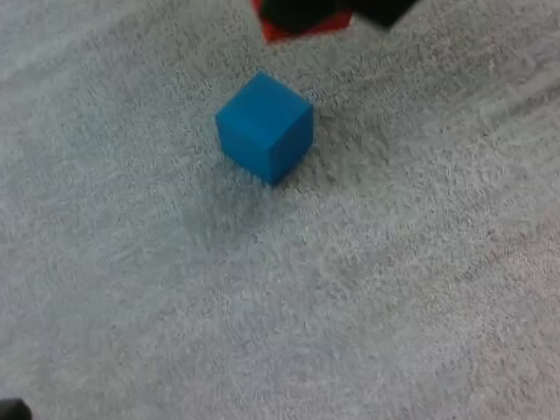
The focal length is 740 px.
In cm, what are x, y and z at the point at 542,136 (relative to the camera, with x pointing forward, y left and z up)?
(38.7, -13.6, 3.8)

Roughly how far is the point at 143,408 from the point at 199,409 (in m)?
0.03

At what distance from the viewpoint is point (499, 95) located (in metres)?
0.40

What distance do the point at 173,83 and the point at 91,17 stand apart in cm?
7.2

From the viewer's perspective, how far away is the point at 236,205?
387 mm

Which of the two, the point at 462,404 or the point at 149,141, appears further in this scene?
the point at 149,141

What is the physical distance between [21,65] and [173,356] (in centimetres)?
20.5

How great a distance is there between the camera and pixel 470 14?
16.90 inches

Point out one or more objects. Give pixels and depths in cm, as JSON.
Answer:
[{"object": "blue cube", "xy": [264, 127], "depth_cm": 36.2}]

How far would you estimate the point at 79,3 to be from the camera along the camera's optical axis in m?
0.46

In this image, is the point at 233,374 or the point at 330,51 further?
the point at 330,51

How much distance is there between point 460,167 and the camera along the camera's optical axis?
382mm

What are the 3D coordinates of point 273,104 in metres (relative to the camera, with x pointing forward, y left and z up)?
(0.368, 0.003, 0.053)

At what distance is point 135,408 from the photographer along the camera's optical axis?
0.33 metres

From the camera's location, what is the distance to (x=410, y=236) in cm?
36.5

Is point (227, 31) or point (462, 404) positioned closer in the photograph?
point (462, 404)

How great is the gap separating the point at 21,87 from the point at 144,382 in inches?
7.75

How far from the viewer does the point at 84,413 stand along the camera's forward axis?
0.33m
